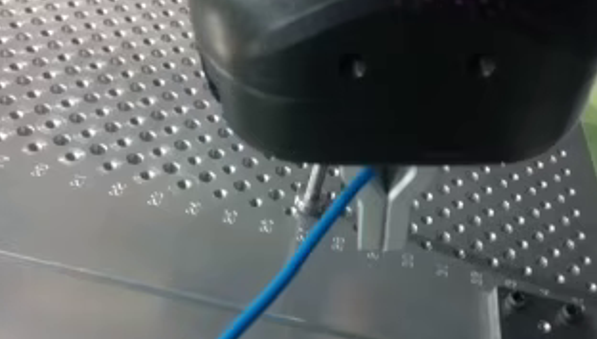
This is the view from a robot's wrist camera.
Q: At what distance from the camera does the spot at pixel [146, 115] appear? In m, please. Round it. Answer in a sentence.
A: The spot at pixel [146, 115] is at a depth of 0.36 m.
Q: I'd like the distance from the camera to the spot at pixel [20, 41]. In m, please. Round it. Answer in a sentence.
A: The distance between the lens and the spot at pixel [20, 41] is 0.39 m.
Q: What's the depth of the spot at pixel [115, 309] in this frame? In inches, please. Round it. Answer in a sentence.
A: Along the camera's viewing axis, the spot at pixel [115, 309] is 10 in out.
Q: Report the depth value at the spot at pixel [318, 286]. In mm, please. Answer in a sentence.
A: From where the picture was taken, the spot at pixel [318, 286] is about 291 mm away.
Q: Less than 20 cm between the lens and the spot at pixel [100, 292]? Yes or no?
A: no
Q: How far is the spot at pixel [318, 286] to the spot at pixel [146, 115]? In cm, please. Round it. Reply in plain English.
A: Straight-line distance, the spot at pixel [318, 286] to the spot at pixel [146, 115]: 15 cm.
